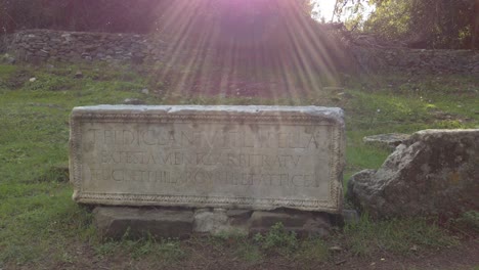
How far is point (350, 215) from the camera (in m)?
3.797
